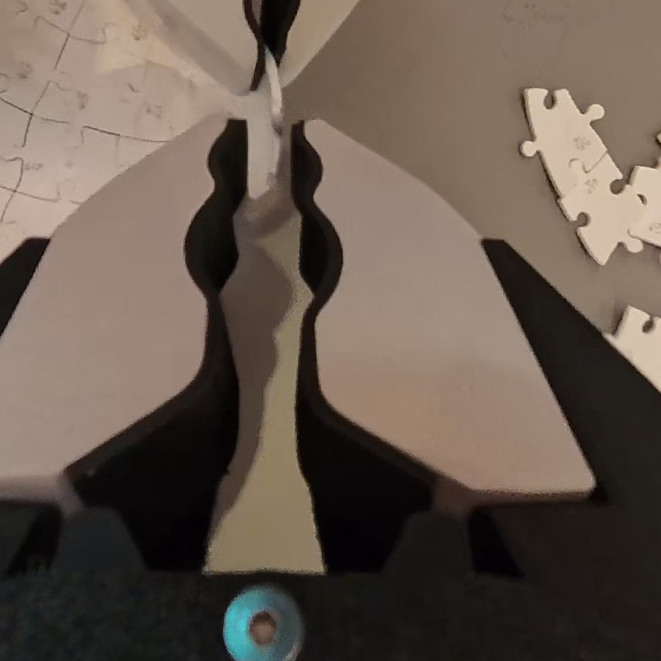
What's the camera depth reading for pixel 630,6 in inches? around 9.3 inches
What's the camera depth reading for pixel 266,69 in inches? around 5.4 inches
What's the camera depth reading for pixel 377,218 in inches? around 3.9 inches
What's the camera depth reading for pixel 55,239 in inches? around 3.5 inches
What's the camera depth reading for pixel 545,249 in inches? around 9.6 inches
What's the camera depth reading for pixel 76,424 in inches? around 2.8 inches
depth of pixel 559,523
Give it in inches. around 2.7 inches
